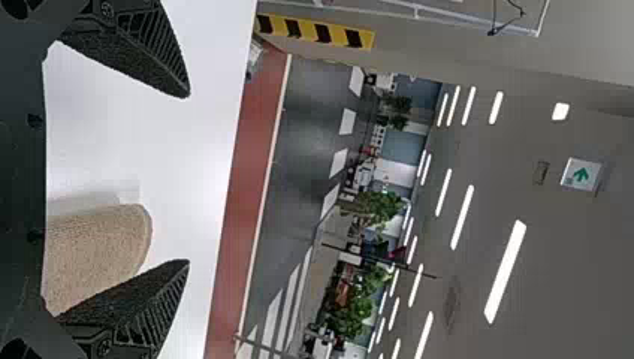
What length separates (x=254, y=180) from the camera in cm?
299.8

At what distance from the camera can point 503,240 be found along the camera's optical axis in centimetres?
410.5

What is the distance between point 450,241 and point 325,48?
5.601 meters

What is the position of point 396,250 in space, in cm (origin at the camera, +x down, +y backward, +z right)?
(148.6, -664.6, 163.7)

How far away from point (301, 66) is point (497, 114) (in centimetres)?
404.1

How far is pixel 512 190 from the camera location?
4.203m

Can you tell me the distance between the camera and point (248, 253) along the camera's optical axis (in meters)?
3.292

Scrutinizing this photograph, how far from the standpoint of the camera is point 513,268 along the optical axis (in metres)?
3.632

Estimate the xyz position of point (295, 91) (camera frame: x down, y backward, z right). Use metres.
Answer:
(-0.910, -3.420, -0.231)

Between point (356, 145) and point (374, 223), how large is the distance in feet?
8.277

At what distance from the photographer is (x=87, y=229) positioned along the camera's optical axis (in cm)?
26.9

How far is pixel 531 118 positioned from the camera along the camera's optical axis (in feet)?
13.682

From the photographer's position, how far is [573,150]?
3.018 meters

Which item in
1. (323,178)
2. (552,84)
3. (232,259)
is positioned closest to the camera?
(552,84)

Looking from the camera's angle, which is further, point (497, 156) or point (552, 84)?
point (497, 156)

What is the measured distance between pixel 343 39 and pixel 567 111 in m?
2.797

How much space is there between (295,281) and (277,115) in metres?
3.621

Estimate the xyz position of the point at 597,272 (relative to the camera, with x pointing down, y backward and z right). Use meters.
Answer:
(0.690, -2.333, 2.038)

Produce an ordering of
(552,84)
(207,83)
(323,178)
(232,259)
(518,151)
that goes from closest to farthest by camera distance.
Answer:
(207,83), (552,84), (232,259), (518,151), (323,178)

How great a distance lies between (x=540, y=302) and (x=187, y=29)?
364.7 centimetres

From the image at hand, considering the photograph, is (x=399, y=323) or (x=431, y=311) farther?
(x=399, y=323)

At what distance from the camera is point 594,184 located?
2.509 meters

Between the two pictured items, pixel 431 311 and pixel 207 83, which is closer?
pixel 207 83
